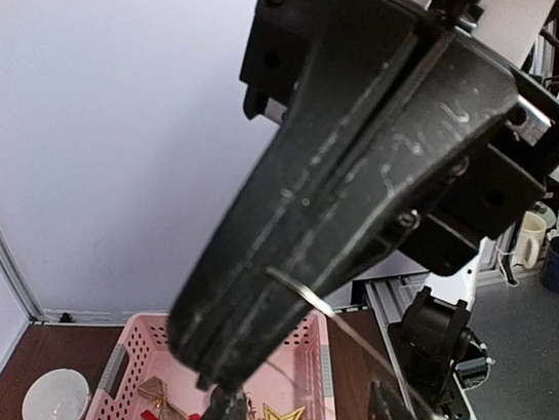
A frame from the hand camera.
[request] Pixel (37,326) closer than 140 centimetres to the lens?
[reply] yes
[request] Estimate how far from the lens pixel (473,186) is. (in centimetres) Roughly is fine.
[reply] 9 centimetres
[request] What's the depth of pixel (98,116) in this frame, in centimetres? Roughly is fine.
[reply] 47 centimetres
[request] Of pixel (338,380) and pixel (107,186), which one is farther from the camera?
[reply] pixel (107,186)
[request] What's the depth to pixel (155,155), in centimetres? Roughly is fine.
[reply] 50 centimetres
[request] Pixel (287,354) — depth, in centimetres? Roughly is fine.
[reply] 50 centimetres
